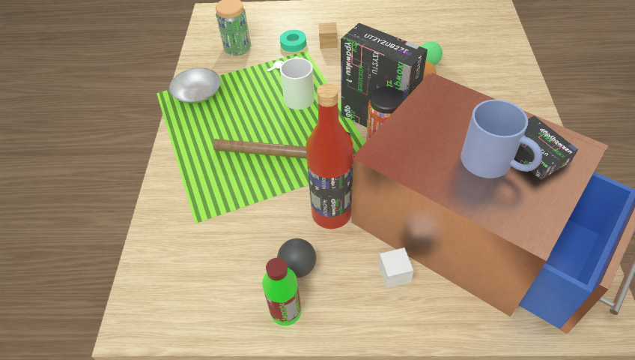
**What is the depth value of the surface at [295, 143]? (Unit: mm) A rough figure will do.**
Around 1053 mm

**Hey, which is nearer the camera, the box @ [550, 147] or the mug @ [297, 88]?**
The box

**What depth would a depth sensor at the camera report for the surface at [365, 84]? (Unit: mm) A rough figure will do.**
Around 984 mm

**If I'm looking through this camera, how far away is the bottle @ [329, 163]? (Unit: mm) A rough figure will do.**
Around 773 mm

